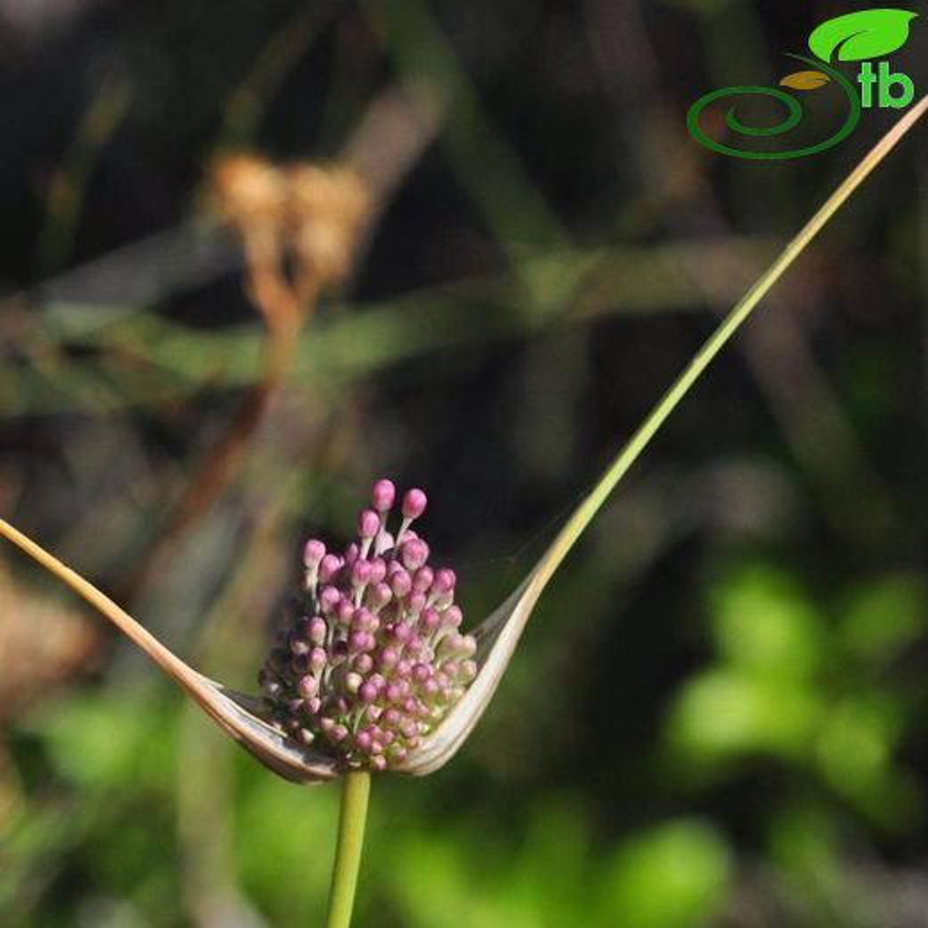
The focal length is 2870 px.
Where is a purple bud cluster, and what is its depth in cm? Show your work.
Position in the image: (370, 645)
Edges: (345, 762), (409, 491)
Size in pixels = sqrt((409 - 345)^2 + (762 - 491)^2) = 278 px
True size: about 2.5 cm
Distance from the camera = focal length * true size / size in pixels = 2870 * 2.5 / 278 = 25.8 cm
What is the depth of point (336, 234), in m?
0.364
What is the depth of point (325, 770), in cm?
25.1
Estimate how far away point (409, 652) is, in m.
0.258
